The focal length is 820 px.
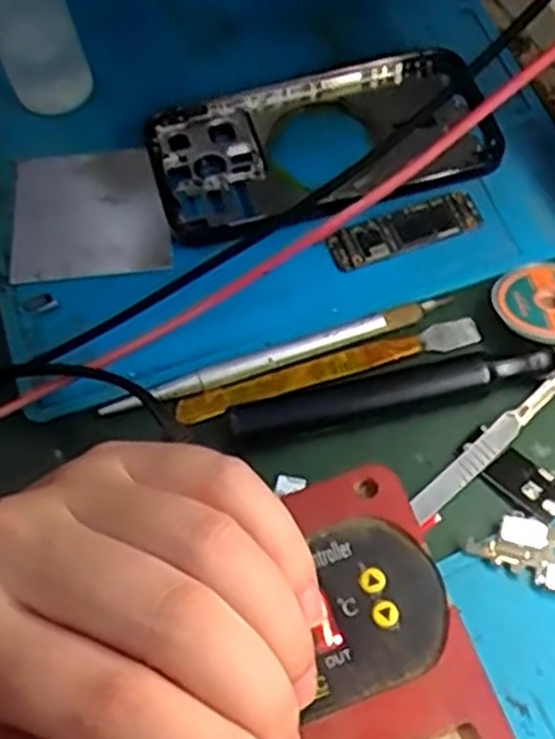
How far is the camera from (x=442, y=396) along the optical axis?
30.1 cm

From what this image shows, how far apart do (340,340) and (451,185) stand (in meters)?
0.089

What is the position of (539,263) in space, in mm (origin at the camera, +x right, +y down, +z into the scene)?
(105, -42, 328)

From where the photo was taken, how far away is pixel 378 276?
33.2 cm

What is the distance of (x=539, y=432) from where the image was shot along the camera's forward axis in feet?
0.972

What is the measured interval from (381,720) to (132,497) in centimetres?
8.5

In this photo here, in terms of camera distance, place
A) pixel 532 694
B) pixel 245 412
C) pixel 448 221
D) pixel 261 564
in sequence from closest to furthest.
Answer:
1. pixel 261 564
2. pixel 532 694
3. pixel 245 412
4. pixel 448 221

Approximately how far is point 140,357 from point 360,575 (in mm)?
135

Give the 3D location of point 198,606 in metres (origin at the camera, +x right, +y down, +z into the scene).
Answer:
(-0.017, 0.049, 0.169)

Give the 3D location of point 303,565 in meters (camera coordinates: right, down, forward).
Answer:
(0.006, 0.048, 0.200)

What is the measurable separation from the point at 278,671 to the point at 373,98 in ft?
0.926

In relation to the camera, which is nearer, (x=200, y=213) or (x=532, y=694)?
(x=532, y=694)

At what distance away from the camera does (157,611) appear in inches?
6.59

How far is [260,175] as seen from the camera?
1.172 feet

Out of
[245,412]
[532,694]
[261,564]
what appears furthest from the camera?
[245,412]

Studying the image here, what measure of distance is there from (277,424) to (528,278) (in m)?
0.116

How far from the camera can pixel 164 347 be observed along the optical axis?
326 millimetres

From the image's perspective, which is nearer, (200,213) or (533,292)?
(533,292)

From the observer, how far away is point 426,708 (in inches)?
7.96

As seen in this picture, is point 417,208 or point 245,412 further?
point 417,208

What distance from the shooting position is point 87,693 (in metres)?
0.162

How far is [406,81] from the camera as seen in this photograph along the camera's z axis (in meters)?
0.381

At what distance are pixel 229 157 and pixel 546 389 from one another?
166 millimetres
